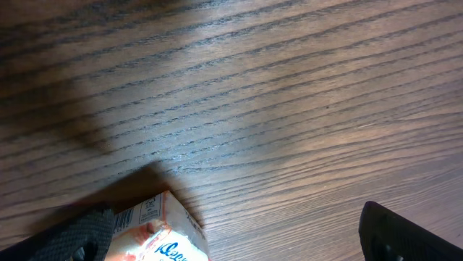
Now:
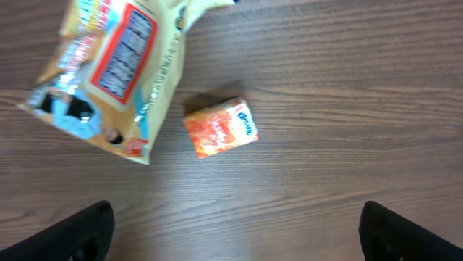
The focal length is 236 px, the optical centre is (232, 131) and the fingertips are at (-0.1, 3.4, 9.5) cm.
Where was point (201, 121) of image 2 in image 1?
out of view
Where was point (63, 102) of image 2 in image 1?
out of view
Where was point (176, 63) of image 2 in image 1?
out of view
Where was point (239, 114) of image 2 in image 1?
[159, 249]
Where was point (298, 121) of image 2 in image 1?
[284, 195]
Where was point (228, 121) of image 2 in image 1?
out of view
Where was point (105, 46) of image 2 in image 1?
out of view
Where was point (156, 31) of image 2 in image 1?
out of view
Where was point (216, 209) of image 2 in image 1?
out of view
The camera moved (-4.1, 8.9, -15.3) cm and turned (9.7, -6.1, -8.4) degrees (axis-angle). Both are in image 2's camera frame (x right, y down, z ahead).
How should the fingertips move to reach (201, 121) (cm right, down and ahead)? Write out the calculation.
Same point in image 1: out of view, so can't triangulate
Estimated depth ≈ 25.9 cm
Right of the camera = (x − centre x) × depth ÷ focal length = (201 − 232) × 25.9 ÷ 236 = -3.4 cm
Down from the camera = (y − centre y) × depth ÷ focal length = (121 − 131) × 25.9 ÷ 236 = -1.1 cm
From the fingertips = (right, down, depth) − fingertips = (-3.4, -1.1, 25.9) − (-0.1, 3.4, 9.5) = (-3.3, -4.5, 16.4) cm
Between the fingers? no
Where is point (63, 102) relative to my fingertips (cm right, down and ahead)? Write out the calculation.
Same point in image 1: out of view, so can't triangulate
Estimated depth ≈ 22.3 cm
Right of the camera ≈ -16.2 cm
Down from the camera ≈ -2.7 cm
From the fingertips = (right, down, depth) − fingertips = (-16.2, -2.7, 22.3) − (-0.1, 3.4, 9.5) = (-16.1, -6.1, 12.8) cm
Between the fingers? no
